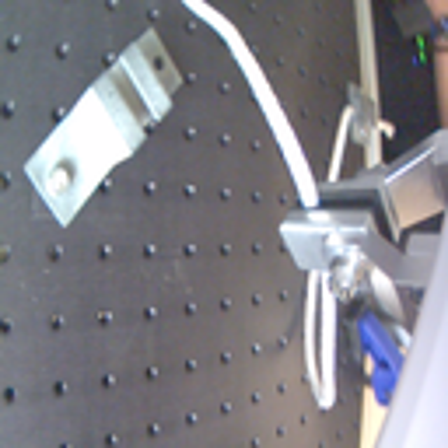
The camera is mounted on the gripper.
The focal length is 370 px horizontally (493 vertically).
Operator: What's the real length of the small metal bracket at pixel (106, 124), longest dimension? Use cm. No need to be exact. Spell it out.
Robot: nine centimetres
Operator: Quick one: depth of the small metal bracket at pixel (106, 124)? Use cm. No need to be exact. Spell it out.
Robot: sixteen centimetres
